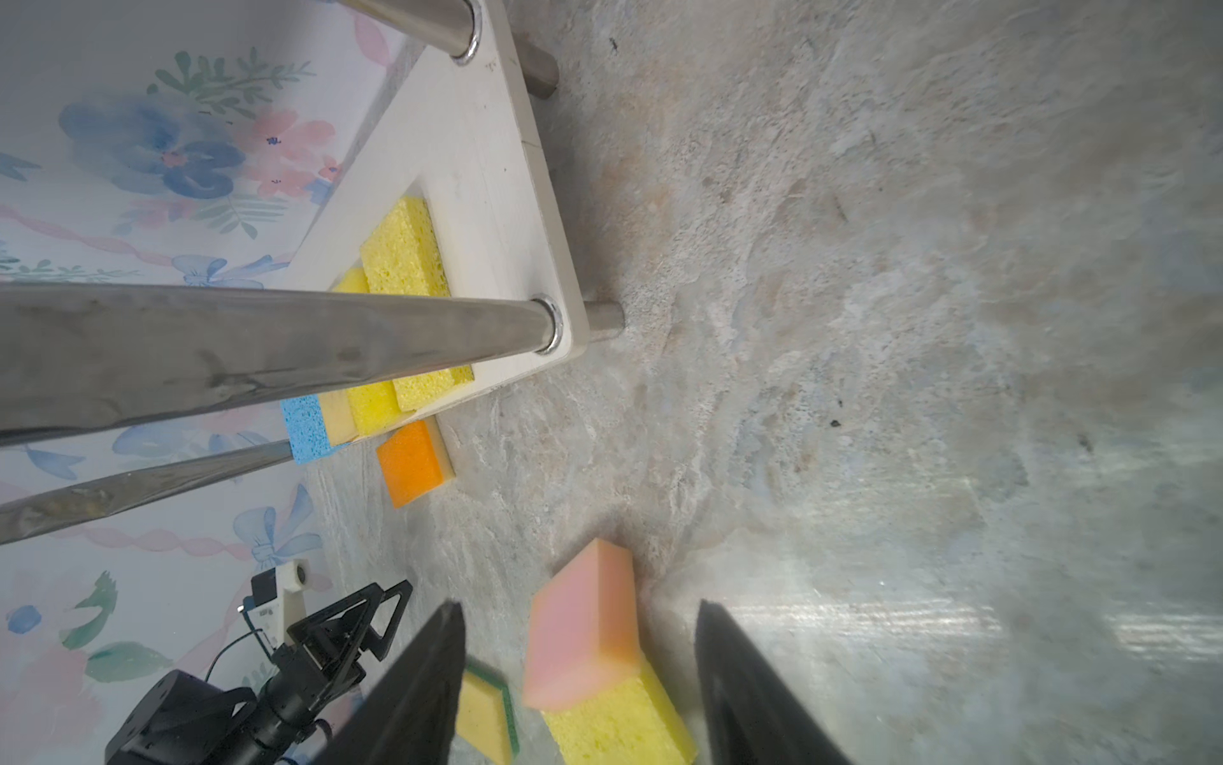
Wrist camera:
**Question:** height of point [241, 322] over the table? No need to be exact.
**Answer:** about 0.20 m

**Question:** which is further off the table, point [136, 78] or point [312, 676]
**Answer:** point [136, 78]

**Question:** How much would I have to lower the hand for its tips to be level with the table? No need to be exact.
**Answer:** about 0.17 m

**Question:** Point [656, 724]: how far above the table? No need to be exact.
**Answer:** about 0.03 m

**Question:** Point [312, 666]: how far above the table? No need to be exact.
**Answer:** about 0.13 m

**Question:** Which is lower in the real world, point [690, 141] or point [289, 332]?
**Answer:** point [690, 141]

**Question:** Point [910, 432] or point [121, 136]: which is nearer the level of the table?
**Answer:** point [910, 432]

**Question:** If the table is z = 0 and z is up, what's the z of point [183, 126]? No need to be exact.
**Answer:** about 0.13 m

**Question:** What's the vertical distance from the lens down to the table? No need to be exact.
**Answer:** about 0.23 m

